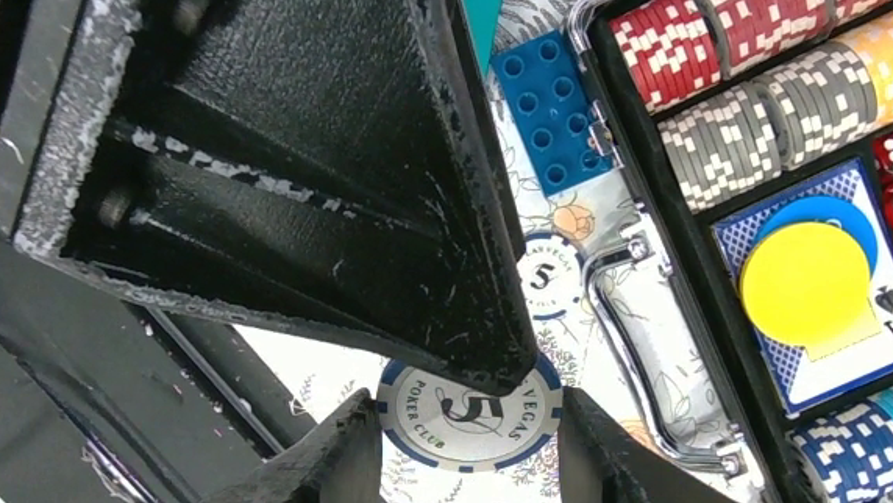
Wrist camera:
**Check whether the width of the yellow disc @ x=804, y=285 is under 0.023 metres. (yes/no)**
no

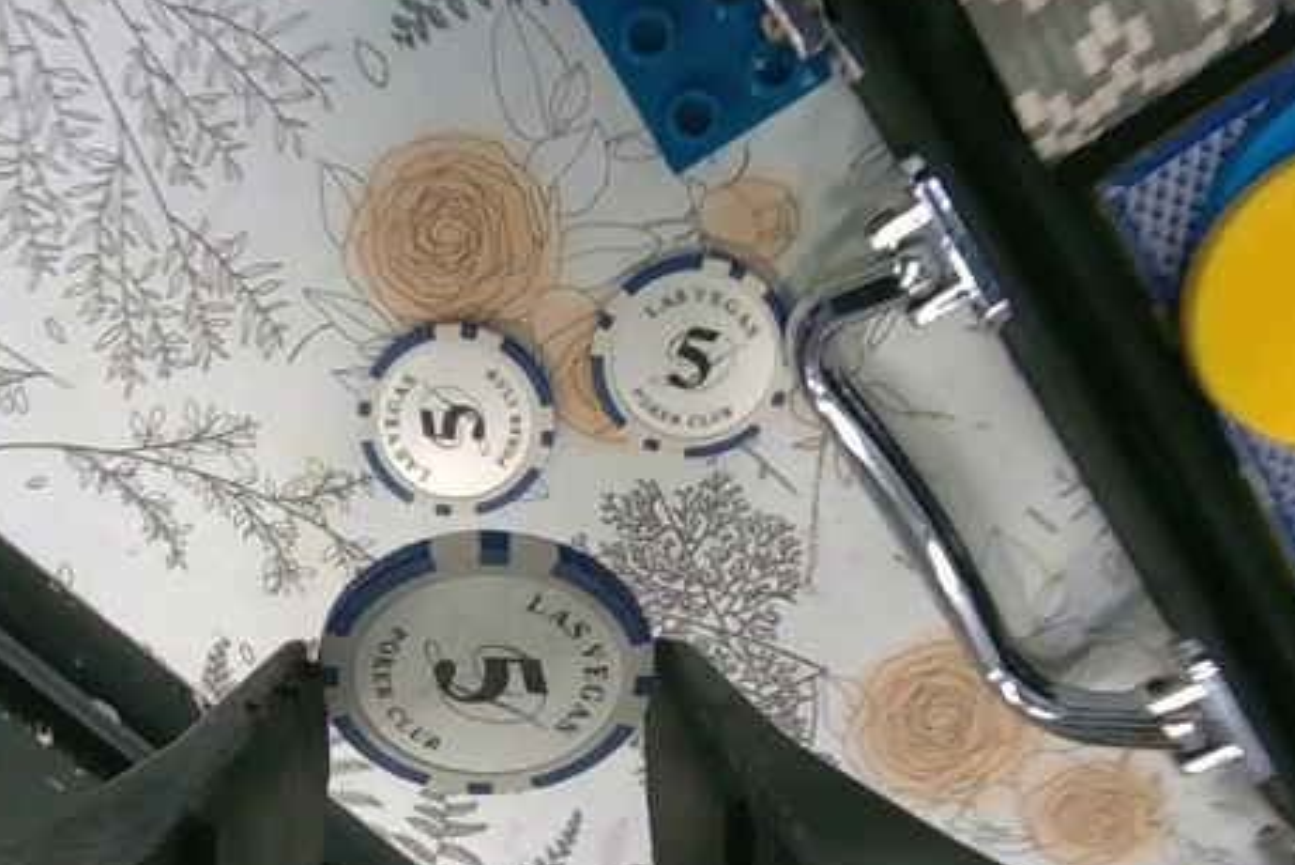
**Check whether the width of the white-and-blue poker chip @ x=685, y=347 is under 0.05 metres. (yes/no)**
yes

